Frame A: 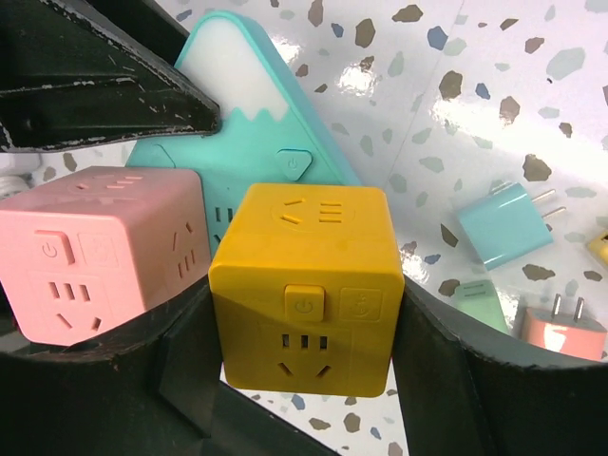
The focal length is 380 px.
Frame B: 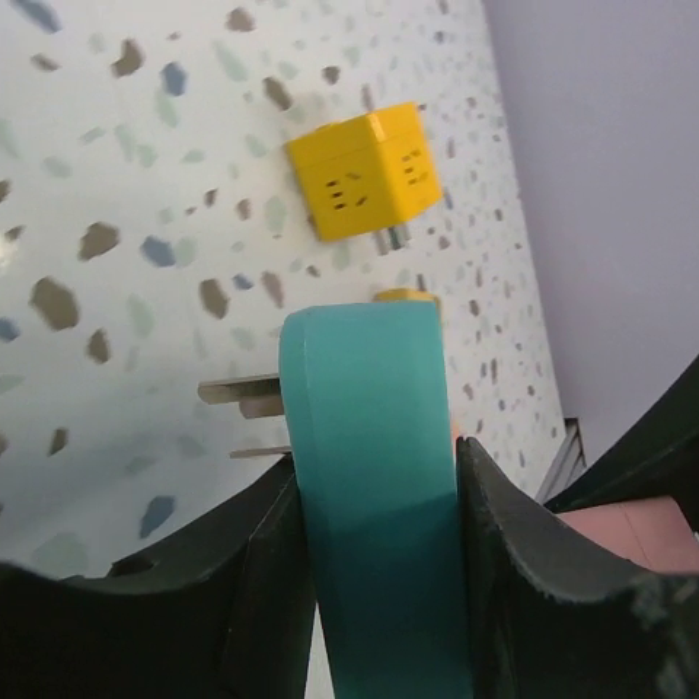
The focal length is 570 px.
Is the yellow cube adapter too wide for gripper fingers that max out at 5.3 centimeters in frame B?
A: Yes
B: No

A: Yes

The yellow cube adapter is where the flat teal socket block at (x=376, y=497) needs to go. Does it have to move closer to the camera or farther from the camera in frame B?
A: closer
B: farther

B: farther

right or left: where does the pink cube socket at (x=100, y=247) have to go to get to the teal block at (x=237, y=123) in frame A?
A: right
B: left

A: right

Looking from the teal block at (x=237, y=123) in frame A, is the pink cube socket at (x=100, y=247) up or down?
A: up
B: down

B: down

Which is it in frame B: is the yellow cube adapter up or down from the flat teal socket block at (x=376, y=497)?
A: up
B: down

A: up

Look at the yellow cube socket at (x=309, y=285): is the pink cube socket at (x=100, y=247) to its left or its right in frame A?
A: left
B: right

A: left

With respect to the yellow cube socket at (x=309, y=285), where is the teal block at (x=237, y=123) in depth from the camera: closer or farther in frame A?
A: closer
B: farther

B: farther

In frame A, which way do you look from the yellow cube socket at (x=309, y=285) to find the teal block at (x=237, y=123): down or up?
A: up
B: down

A: up

